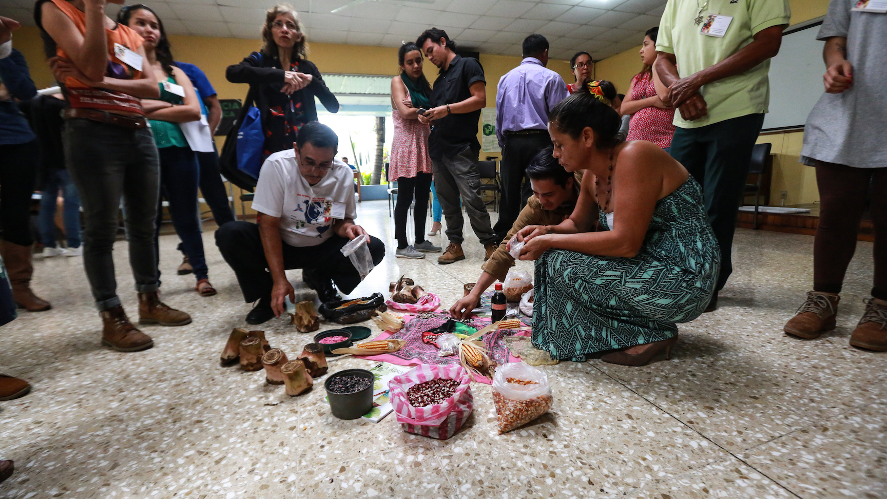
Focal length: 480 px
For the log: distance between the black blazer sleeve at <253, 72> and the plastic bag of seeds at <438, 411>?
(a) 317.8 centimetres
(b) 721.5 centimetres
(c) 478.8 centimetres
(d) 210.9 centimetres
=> d
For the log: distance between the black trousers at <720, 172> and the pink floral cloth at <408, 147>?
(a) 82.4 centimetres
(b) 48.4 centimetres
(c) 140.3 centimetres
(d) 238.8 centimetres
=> d
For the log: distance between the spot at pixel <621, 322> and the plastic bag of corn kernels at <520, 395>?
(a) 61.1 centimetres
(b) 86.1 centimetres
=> a
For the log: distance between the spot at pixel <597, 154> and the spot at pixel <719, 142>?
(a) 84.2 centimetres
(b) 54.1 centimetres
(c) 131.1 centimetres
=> a
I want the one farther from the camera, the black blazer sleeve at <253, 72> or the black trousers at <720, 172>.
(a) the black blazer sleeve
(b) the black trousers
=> a
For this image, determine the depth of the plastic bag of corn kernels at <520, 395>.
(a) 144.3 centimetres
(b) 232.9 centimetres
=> a
